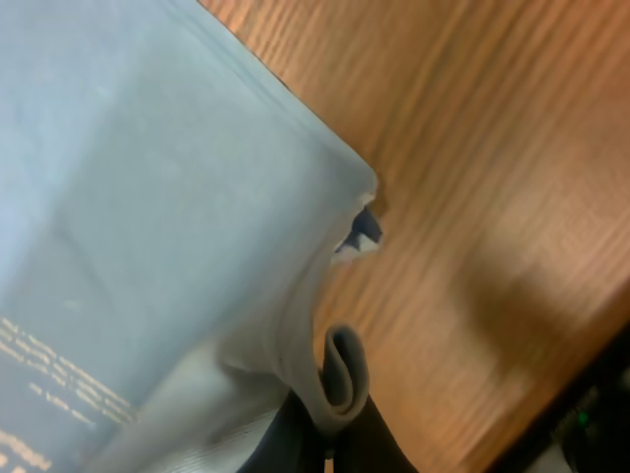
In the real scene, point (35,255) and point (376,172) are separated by 22.3 cm, point to point.
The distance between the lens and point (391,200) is 25.3 cm.
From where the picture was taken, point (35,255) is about 28.0 cm away.
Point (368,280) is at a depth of 27.2 cm.
